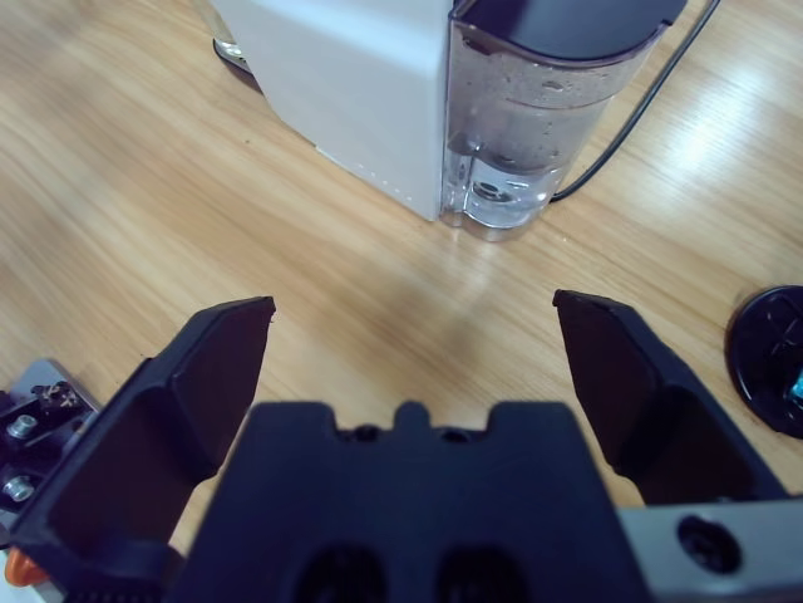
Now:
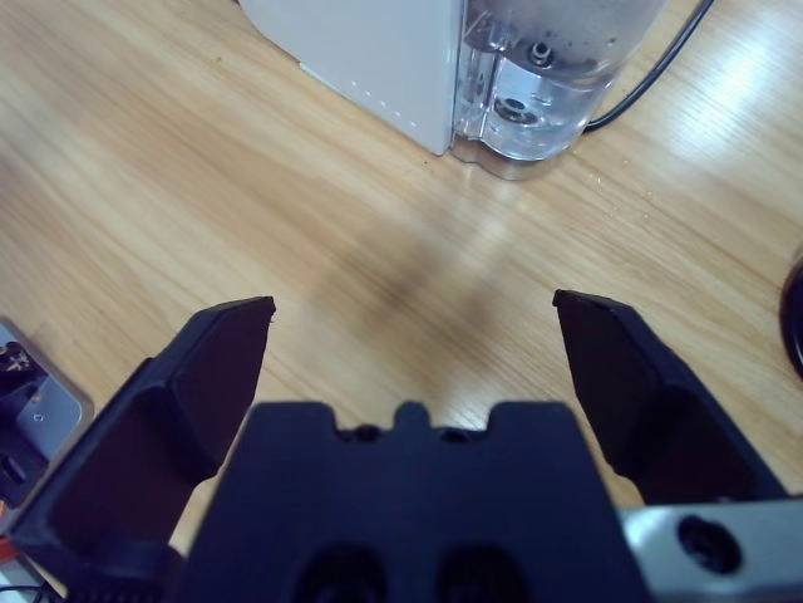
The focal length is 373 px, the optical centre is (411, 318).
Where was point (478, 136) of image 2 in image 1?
[462, 209]
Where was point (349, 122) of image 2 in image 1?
[356, 194]
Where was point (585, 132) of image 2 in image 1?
[551, 202]
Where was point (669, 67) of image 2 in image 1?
[622, 145]
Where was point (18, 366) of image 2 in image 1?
[68, 402]
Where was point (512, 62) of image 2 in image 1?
[485, 163]
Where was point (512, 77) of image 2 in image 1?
[486, 172]
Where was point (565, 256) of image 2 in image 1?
[538, 304]
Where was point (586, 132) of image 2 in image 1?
[552, 202]
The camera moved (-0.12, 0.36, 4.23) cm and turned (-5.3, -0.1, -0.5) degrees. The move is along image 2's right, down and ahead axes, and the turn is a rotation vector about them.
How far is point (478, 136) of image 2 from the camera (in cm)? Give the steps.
Same point in image 1: (462, 209)
Lens distortion: small
With the camera's turn undone = (462, 209) rotated by (5.3, 0.1, 0.5) degrees = (465, 171)
Parallax in y = 171 - 136 = 35 px
Pixels from centre = 171 - 318 = -147 px
Depth = (focal length * move down - pixels from centre * move ahead) / parallax = (373 * 0.36 - (-147) * 4.23) / 35 = (134.28 - (-621.81)) / 35 = 756.09 / 35 = 21.6 cm
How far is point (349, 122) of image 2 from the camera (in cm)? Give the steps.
Same point in image 1: (356, 194)
Lens distortion: small
With the camera's turn undone = (356, 194) rotated by (5.3, 0.1, 0.5) degrees = (356, 154)
Parallax in y = 154 - 122 = 32 px
Pixels from centre = 154 - 318 = -164 px
Depth = (focal length * move down - pixels from centre * move ahead) / parallax = (373 * 0.36 - (-164) * 4.23) / 32 = (134.28 - (-693.72)) / 32 = 828 / 32 = 25.9 cm
